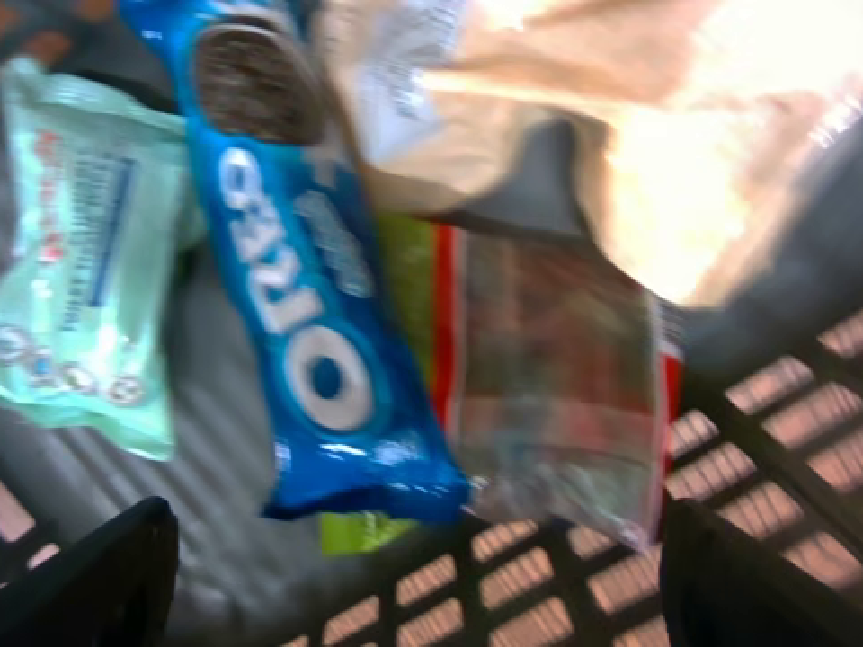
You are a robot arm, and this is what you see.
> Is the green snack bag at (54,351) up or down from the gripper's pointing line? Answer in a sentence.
Shift down.
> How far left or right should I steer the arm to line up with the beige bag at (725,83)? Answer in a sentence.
It's 0.087 metres right.
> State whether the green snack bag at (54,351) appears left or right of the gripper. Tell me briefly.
Left for the green snack bag at (54,351).
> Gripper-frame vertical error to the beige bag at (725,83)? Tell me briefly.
0.062 metres up relative to the gripper axis.
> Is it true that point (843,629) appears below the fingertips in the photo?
Yes.
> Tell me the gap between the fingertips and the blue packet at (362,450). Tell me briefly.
0.070 metres.
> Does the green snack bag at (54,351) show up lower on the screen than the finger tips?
No.
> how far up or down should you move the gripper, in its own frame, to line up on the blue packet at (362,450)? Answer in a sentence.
It's 0.032 metres down in the gripper's frame.
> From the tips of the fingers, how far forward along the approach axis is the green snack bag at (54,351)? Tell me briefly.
0.103 metres more.
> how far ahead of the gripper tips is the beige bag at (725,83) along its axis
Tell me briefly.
Estimated 0.101 metres.
